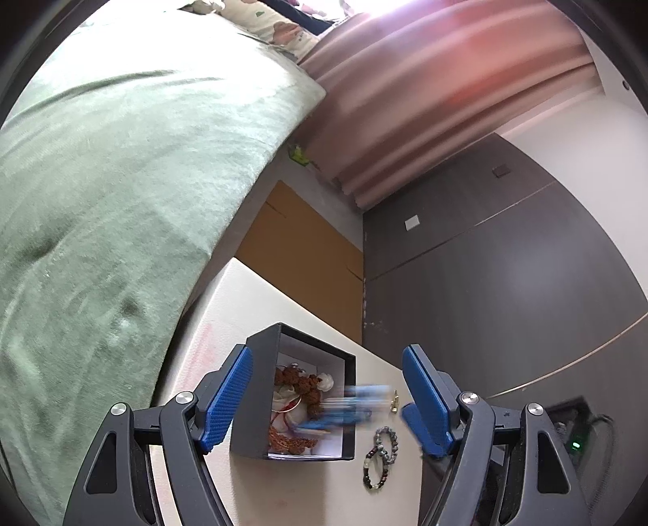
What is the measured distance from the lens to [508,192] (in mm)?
895

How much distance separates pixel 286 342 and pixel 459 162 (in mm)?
1568

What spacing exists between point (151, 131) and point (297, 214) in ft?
3.161

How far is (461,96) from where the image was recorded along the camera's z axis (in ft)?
3.138

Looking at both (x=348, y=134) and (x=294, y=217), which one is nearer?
(x=294, y=217)

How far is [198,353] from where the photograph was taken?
0.622 feet

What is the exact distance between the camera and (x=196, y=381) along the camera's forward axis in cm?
17.6

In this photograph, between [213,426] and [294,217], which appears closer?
[213,426]

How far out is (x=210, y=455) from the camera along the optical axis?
6.00 inches

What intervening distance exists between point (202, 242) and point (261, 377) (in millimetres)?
154

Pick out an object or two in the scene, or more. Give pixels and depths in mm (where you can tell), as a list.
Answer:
- white counter [251, 308]: 254 mm
- bed [101, 194]

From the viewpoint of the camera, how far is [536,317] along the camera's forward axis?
1.917 feet

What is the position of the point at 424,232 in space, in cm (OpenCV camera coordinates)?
(50.8, -25.2, 120.4)

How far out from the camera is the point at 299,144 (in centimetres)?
136.8

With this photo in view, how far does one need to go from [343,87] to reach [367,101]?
0.165 m

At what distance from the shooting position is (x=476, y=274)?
85.2 centimetres

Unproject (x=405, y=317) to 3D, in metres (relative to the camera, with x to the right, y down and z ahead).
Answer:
(0.336, 0.153, 1.009)

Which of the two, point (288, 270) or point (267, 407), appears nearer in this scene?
point (267, 407)
